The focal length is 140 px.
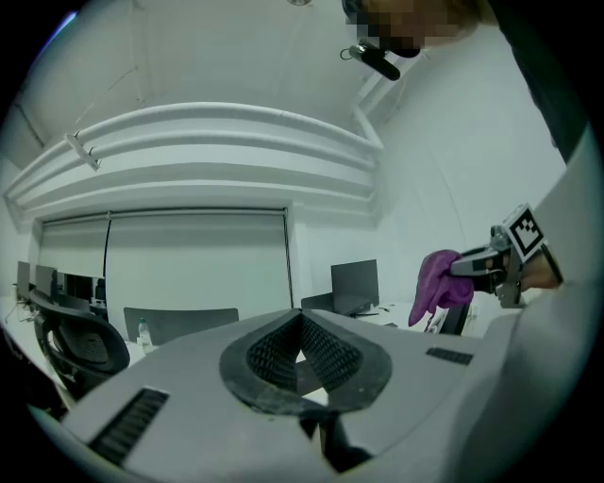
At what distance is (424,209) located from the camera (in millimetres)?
1089

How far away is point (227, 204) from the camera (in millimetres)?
1099

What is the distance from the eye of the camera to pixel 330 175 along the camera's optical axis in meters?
1.28

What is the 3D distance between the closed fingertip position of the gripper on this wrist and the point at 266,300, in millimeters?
1126

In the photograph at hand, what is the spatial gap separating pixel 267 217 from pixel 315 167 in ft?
2.12

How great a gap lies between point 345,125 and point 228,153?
5.628ft

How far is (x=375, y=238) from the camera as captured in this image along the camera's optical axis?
59.82 inches

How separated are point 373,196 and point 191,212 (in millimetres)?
1927

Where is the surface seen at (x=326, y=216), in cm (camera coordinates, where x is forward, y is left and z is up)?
(130.9, -23.6, 21.9)

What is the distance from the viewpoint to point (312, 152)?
944 mm

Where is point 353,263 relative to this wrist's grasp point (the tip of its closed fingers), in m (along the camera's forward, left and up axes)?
(0.892, -0.379, -0.123)

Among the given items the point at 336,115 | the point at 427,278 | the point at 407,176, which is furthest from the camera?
the point at 336,115

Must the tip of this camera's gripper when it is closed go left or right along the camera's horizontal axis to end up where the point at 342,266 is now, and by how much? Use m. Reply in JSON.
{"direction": "right", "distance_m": 0.268}

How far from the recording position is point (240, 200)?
1076mm

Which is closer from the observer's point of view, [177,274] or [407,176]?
[177,274]

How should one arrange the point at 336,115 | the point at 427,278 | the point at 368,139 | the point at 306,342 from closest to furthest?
the point at 306,342 < the point at 427,278 < the point at 368,139 < the point at 336,115

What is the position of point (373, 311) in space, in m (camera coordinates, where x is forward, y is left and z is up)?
(1.093, -0.636, -0.634)

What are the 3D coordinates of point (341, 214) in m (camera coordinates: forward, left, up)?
(1.392, -0.407, 0.255)

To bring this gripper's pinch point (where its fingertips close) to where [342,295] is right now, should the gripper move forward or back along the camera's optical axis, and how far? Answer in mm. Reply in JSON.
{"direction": "forward", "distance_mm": 767}

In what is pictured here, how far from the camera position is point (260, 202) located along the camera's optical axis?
1.16m

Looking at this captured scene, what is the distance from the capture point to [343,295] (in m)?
0.89

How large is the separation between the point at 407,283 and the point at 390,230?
589 millimetres

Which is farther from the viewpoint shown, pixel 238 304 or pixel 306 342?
pixel 238 304

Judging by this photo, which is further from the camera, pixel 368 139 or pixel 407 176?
pixel 407 176

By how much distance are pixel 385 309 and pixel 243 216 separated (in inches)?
59.41

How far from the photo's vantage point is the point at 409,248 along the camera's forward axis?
4.025 feet

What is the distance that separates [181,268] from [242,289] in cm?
51.0
